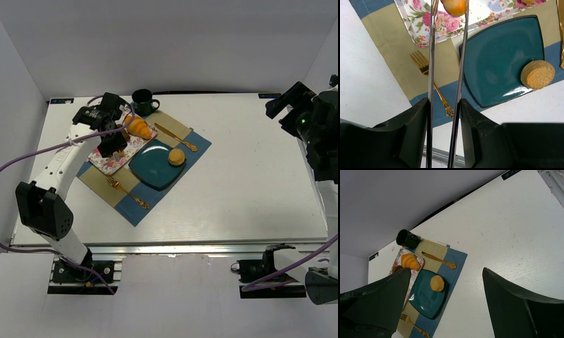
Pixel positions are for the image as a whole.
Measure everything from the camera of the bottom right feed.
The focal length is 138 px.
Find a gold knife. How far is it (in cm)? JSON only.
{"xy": [440, 260], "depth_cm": 64.3}
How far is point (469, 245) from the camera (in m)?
0.589
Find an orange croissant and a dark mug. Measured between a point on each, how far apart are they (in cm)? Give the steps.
Orange croissant: at (411, 261), depth ≈ 68.8 cm
Dark mug: at (407, 239), depth ≈ 68.9 cm
Offset across the image ≈ 11.6 cm
Depth offset = 68.9 - 68.8 = 0.1 cm
Distance = √(offset across the image² + depth offset²) = √(11.6² + 0.1²) = 11.6 cm
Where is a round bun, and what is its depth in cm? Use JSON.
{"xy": [437, 283], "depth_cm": 55.6}
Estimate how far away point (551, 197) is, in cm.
47.0
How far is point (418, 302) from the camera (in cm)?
62.5
